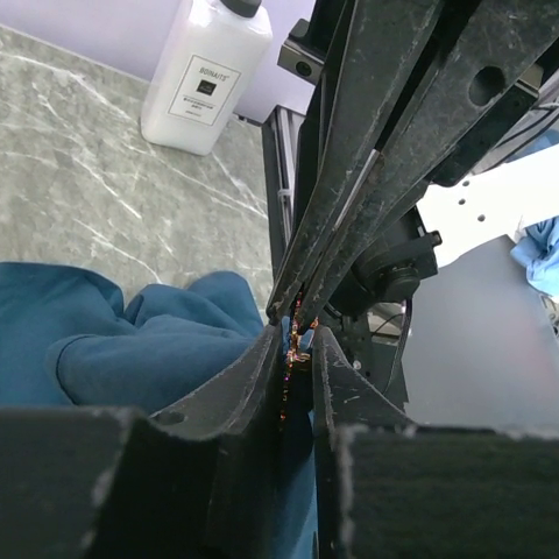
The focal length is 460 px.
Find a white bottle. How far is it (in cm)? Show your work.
Location: (219, 40)
Opposite edges: (162, 55), (246, 86)
Apparent span = sqrt((246 - 162)^2 + (86 - 55)^2) = 90 px
Actual span: about 8.0 cm
Depth = focal length * actual span / apparent span = 460 * 8.0 / 90 = 40.9 cm
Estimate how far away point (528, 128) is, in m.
0.663
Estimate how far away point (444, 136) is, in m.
0.109
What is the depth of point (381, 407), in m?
0.083
